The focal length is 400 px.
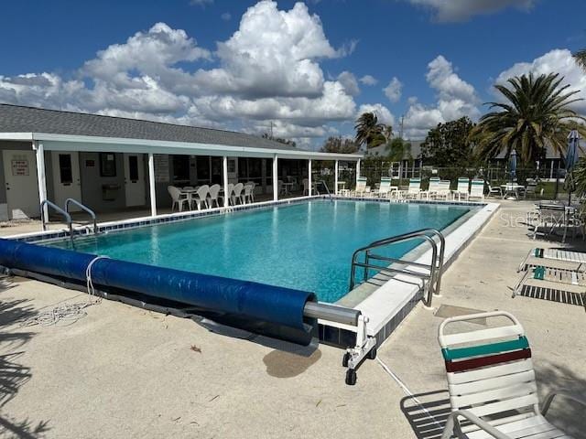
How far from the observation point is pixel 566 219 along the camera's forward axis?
30.4 feet

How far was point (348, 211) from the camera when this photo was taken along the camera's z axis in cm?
1605

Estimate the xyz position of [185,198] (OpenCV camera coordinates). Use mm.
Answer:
(-4151, -830, 15445)

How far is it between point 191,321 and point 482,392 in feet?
10.0

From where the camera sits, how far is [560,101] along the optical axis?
23125mm

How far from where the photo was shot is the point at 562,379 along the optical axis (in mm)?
3145

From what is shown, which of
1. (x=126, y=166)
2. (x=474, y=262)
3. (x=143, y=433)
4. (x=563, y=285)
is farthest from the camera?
(x=126, y=166)

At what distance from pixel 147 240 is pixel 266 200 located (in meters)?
8.69

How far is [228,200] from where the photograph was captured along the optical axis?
50.4ft

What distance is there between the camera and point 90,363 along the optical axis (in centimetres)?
343

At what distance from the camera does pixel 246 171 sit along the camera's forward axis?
834 inches

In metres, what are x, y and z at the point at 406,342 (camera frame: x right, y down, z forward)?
(1.08, 1.17, 3.79)

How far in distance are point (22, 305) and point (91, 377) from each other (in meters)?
2.38

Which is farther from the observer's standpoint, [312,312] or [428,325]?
[428,325]

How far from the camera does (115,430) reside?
2578mm

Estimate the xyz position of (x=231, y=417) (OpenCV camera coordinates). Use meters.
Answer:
(-0.42, 1.34, 2.71)

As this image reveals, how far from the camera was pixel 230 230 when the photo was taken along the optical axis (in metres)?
11.3

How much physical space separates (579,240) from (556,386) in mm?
7523

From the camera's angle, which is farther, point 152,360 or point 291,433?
point 152,360

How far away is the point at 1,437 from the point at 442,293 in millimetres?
4709

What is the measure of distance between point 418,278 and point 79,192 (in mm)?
12435

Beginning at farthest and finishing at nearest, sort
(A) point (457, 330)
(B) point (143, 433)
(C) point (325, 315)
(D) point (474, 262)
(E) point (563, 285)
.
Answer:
(D) point (474, 262) > (E) point (563, 285) > (A) point (457, 330) > (C) point (325, 315) > (B) point (143, 433)

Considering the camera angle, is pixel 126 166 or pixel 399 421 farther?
pixel 126 166
